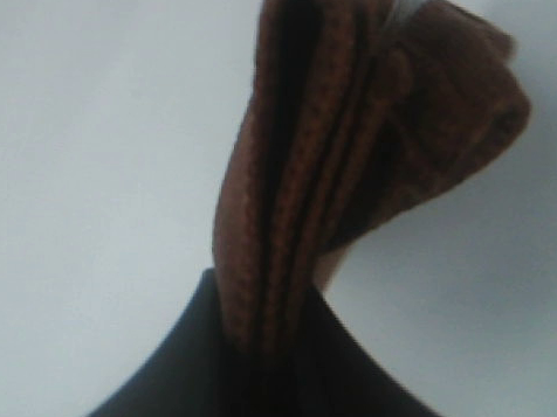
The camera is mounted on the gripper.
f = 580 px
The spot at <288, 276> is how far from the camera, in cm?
11.0 cm
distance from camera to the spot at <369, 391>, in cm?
7.8 cm
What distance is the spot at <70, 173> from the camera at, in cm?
37.0 cm
